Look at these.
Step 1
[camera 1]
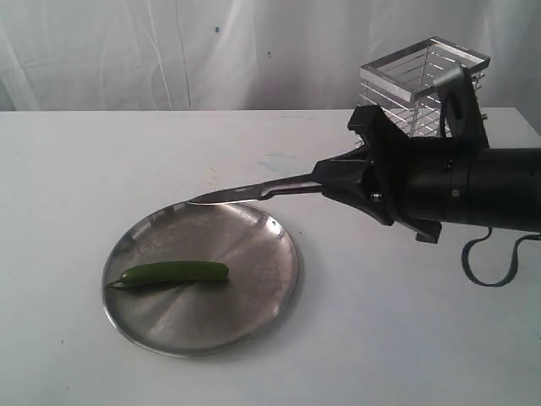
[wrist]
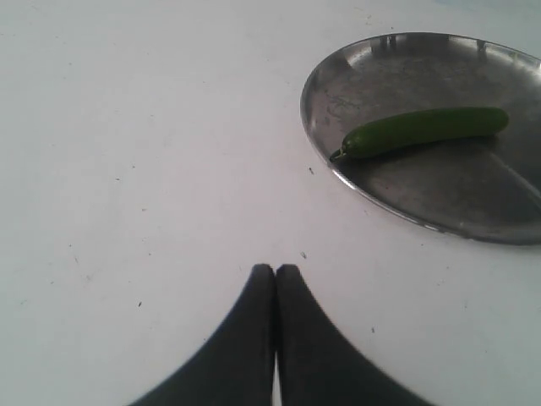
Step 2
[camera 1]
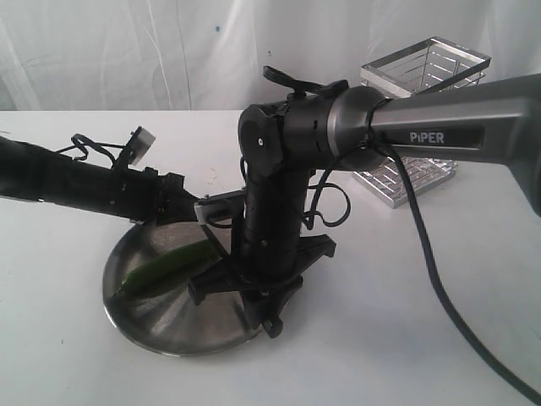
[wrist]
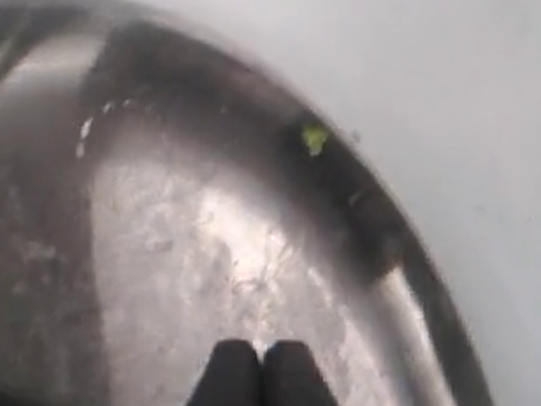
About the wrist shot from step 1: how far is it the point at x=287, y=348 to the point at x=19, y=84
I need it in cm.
The point at x=19, y=84 lies at a distance from the point at x=287, y=348 of about 32.5 cm.

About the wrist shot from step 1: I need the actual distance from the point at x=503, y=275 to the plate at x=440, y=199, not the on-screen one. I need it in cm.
Taking depth into account, the point at x=503, y=275 and the plate at x=440, y=199 are 5.7 cm apart.

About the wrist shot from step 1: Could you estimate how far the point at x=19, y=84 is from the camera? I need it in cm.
The point at x=19, y=84 is at a depth of 31.7 cm.

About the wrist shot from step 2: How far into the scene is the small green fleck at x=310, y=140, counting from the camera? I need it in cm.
The small green fleck at x=310, y=140 has a depth from the camera of 22.1 cm.

